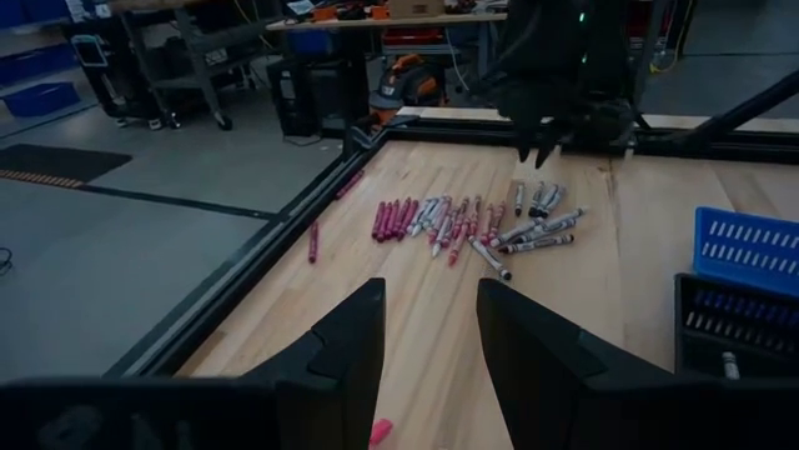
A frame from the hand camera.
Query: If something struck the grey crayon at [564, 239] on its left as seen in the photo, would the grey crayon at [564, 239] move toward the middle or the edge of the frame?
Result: The edge
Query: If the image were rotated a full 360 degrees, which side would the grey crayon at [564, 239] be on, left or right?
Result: Right
